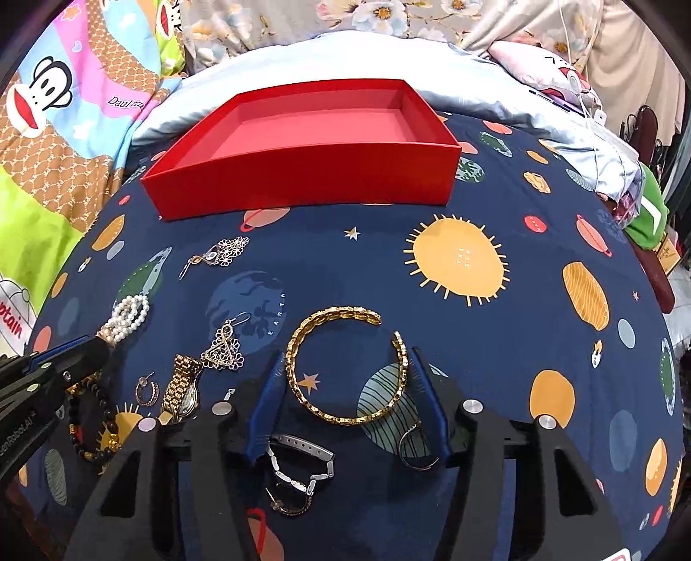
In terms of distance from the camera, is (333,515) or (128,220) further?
(128,220)

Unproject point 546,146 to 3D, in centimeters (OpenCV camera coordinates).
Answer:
(31.4, -22.7, 28.8)

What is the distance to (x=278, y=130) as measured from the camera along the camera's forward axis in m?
0.280

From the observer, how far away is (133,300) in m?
0.135

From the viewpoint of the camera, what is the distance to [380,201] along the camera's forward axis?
0.600 ft

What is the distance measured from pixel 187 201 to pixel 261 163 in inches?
3.00

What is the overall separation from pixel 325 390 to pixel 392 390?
0.101 feet

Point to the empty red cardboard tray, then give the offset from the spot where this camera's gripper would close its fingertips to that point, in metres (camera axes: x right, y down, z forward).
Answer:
(302, 177), offset (-0.031, -0.112, 0.037)

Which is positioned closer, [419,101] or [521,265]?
[521,265]

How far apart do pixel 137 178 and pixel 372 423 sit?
0.419m

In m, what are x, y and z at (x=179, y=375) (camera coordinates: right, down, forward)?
(-0.089, 0.045, 0.116)

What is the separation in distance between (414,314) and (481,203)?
0.120 metres

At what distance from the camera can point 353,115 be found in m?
0.296

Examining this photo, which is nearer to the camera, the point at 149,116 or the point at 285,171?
the point at 285,171

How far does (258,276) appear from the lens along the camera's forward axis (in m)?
0.155

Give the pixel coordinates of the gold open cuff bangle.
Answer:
[348, 367]

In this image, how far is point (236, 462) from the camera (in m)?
0.062

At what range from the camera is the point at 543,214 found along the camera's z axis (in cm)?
18.3

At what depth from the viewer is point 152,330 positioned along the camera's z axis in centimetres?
13.6
